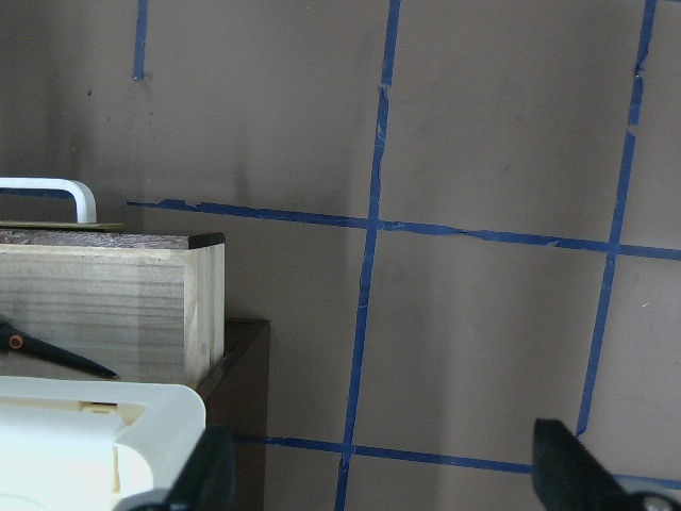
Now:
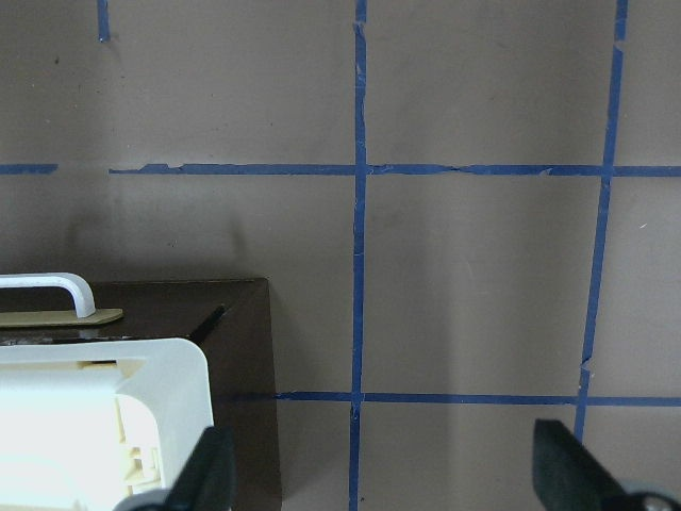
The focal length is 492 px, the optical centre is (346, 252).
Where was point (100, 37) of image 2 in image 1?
[134, 76]
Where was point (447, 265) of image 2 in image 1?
[449, 325]
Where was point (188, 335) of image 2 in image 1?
[189, 381]
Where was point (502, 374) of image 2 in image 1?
[495, 440]
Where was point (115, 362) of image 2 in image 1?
[116, 406]
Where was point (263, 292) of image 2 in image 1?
[264, 335]
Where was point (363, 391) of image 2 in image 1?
[354, 443]
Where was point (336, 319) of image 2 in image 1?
[334, 369]
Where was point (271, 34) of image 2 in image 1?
[299, 88]
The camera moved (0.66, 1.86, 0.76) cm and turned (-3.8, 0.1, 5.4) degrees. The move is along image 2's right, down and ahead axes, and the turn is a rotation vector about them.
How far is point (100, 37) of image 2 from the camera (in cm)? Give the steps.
In image 1: (134, 76)
Lens distortion: small
Corrected for the turn = (134, 76) rotated by (3.8, -0.1, -5.4) degrees = (110, 60)
Shift in y = 60 - 37 = 23 px
Pixels from centre = 60 - 252 = -192 px
Depth = (focal length * move down - pixels from centre * move ahead) / shift = (492 * 1.86 - (-192) * 0.76) / 23 = (915.12 - (-145.92)) / 23 = 1061.04 / 23 = 46.1 cm
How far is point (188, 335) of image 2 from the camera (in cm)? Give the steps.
In image 1: (189, 381)
Lens distortion: small
Corrected for the turn = (189, 381) rotated by (3.8, -0.1, -5.4) degrees = (202, 361)
Shift in y = 361 - 335 = 26 px
Pixels from centre = 361 - 252 = 109 px
Depth = (focal length * move down - pixels from centre * move ahead) / shift = (492 * 1.86 - 109 * 0.76) / 26 = (915.12 - 82.84) / 26 = 832.28 / 26 = 32.0 cm
